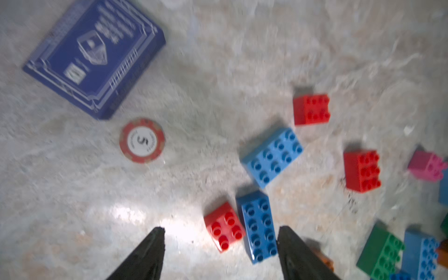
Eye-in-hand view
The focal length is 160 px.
Input: Gripper needs to face the red poker chip. What's the shift across and up/down?
Output: Left 76 mm, up 22 mm
Input: The dark blue card box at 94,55, left of the hand or right of it?
Output: Left
Input: What is the up/down distance the TCP must travel in the tool frame to align with the dark blue card box?
Output: Up 90 mm
Input: side-to-side offset of the red square brick at 224,226 from fingertips
Output: Right 3 mm
Input: What is the distance that the fingertips are from the dark blue oblong brick at 259,225?
Output: 91 mm
